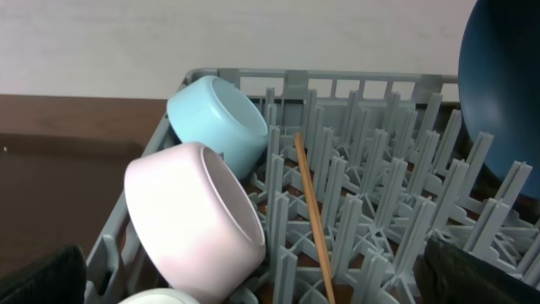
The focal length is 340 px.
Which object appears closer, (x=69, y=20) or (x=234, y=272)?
(x=234, y=272)

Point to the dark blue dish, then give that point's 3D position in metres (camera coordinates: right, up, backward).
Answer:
(531,77), at (0.246, 0.070, -0.333)

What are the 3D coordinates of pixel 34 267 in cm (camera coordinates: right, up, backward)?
(-5.4, -2.6, -7.3)

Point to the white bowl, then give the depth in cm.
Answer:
(193,217), 19.4 cm

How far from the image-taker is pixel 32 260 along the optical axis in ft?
0.94

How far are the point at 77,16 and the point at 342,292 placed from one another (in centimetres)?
57.3

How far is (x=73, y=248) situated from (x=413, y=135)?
47.9cm

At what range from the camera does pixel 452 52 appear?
1.938ft

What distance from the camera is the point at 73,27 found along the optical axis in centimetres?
54.7

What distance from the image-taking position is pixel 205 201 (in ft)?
0.65

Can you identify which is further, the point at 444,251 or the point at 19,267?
the point at 19,267

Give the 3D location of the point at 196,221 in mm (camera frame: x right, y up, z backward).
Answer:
(-43, -40, -194)

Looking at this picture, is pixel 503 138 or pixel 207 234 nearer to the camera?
pixel 207 234

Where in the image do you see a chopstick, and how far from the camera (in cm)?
(314, 223), 32.1 cm

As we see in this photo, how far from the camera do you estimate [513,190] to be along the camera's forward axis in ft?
1.00

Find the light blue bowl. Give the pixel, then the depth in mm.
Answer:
(220, 118), 317 mm

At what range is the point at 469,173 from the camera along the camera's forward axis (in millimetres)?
359

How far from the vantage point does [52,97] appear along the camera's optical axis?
0.60m

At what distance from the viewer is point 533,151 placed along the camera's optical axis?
12.77 inches

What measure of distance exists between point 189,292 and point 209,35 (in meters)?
0.47

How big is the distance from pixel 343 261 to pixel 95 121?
17.50 inches
